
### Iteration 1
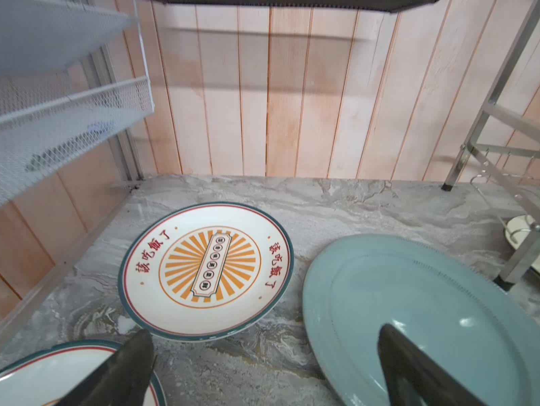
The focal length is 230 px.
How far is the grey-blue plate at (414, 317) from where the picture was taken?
24.1 centimetres

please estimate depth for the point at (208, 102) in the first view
43.4 centimetres

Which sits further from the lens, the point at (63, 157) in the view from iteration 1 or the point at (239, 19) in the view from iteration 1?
the point at (239, 19) in the view from iteration 1


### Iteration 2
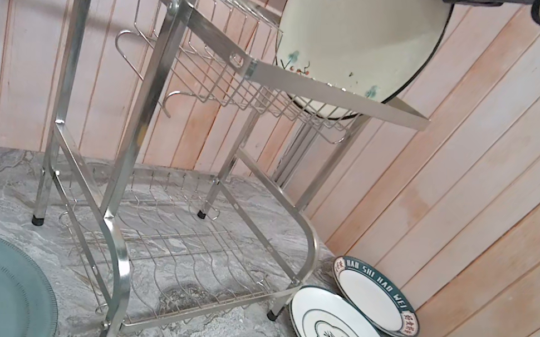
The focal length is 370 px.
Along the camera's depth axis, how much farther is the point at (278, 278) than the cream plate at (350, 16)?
16.3 centimetres

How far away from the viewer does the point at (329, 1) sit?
52.5 centimetres

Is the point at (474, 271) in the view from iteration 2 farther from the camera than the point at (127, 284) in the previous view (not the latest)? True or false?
true

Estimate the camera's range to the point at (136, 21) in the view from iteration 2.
63.2 centimetres

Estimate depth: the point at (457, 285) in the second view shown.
80.0 centimetres

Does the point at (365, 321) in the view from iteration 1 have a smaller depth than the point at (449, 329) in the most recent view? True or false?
true

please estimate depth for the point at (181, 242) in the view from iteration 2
60.5 centimetres

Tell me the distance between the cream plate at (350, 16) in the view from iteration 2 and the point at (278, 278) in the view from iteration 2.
39.3 centimetres

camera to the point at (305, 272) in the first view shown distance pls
28.4 centimetres

